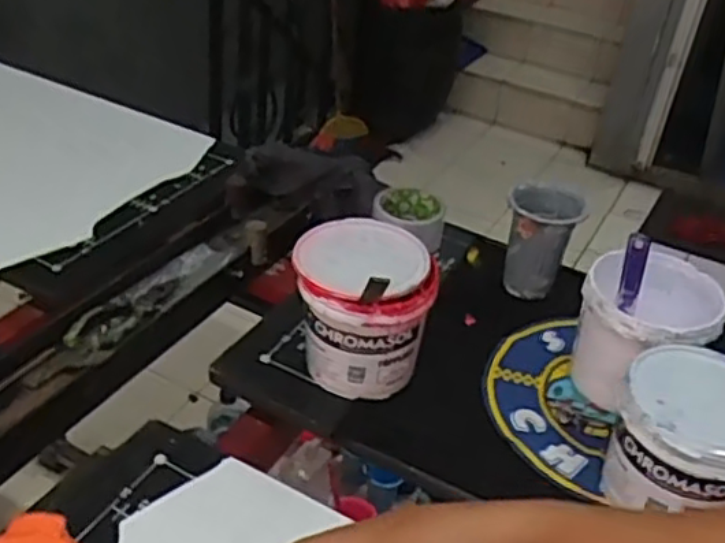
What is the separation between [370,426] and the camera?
76.3 cm

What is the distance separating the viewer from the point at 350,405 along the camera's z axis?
78.5 centimetres

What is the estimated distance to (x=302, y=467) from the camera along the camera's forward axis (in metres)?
1.550

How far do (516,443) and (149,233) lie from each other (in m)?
0.559

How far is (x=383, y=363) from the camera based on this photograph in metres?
0.766

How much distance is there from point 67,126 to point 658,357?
3.047 ft

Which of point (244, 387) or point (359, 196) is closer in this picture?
point (244, 387)

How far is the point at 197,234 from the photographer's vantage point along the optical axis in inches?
39.48

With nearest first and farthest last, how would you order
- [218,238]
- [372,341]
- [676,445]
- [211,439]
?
[676,445], [372,341], [218,238], [211,439]

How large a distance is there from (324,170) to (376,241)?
30.1 cm

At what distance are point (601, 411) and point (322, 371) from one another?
285mm

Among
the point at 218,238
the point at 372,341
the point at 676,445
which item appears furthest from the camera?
the point at 218,238

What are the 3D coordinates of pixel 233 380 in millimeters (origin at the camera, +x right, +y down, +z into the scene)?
(-127, 108, 791)

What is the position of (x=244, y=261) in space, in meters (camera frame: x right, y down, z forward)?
(-0.139, -0.011, 0.947)

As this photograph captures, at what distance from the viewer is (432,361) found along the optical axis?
85.0 cm

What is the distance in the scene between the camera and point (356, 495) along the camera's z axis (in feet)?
5.231

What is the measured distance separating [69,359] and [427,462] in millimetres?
358

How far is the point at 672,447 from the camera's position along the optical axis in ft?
2.021

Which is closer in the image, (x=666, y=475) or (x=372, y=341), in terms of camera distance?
(x=666, y=475)

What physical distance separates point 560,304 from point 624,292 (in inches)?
10.97

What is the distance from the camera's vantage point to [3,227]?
104.9 centimetres

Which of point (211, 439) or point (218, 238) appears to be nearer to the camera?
point (218, 238)

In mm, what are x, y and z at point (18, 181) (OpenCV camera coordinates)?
(-475, -124, 1119)
